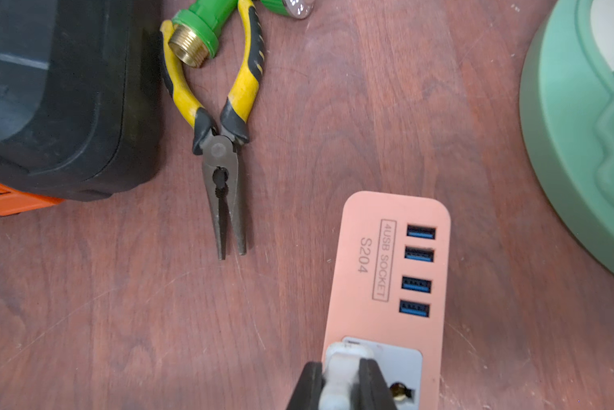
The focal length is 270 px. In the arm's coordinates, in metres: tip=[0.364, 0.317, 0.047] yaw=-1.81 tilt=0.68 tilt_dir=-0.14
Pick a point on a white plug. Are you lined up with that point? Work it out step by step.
White plug: pixel (339, 389)
Spot straight below the gripper: (345, 379)
Gap right in the image ≈ 0.000 m
Gap up in the image ≈ 0.003 m
Image right, in the arm's axes = (cos(yaw), sin(yaw)) = (cos(-1.81), sin(-1.81)) = (-0.237, -0.972)
Image up, in the arm's axes = (-sin(yaw), cos(yaw)) = (0.972, -0.237)
Move = gap right × image right + gap up × image up = 0.000 × (-0.237, -0.972) + 0.003 × (0.972, -0.237) = (0.003, -0.001) m
New position = tip + move = (0.364, 0.317) + (0.003, -0.001) = (0.367, 0.316) m
Length of the move = √(0.003² + (-0.001)²) = 0.003 m
Lined up (within 0.02 m)? 0.003 < 0.02, so yes
